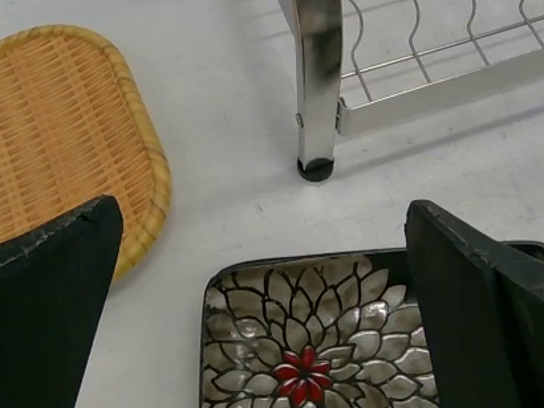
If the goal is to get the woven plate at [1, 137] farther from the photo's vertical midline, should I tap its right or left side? right
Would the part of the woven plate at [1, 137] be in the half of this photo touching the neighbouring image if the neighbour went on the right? no
